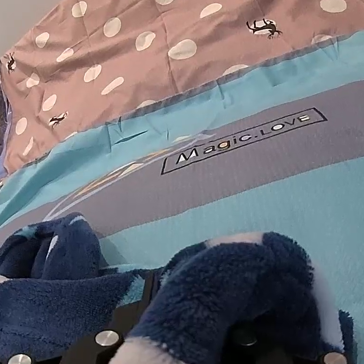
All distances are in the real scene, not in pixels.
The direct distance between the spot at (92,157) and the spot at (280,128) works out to 44.6 centimetres.
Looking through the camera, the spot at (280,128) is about 26.2 centimetres away.
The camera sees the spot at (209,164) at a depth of 26.5 centimetres.
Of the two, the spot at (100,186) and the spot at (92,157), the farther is the spot at (92,157).
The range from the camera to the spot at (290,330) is 8.5 centimetres.
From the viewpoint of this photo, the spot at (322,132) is 22.8 centimetres away.
